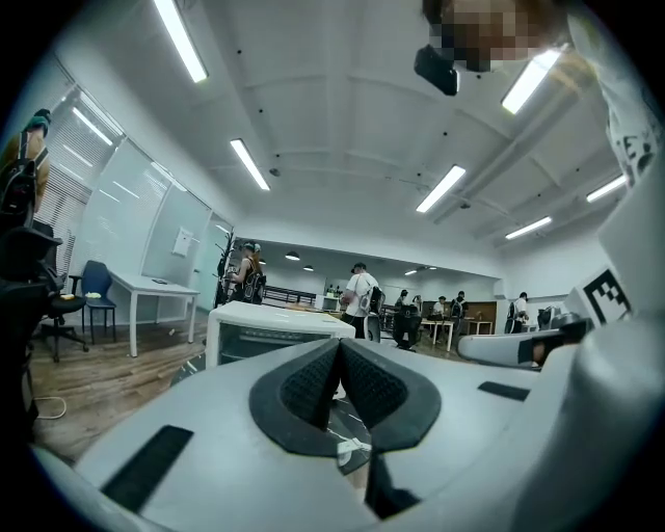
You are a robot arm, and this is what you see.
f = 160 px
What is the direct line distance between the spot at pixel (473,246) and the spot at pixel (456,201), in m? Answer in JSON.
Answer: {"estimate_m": 1.70}
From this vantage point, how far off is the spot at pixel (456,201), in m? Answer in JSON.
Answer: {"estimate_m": 2.97}
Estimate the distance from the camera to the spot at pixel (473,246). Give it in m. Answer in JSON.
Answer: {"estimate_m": 3.69}
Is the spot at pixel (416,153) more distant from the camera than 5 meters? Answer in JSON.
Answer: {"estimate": false}
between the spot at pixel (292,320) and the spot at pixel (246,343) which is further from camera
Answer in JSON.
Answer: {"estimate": "spot at pixel (246,343)"}
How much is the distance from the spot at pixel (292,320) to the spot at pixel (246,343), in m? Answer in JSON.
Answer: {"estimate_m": 0.29}
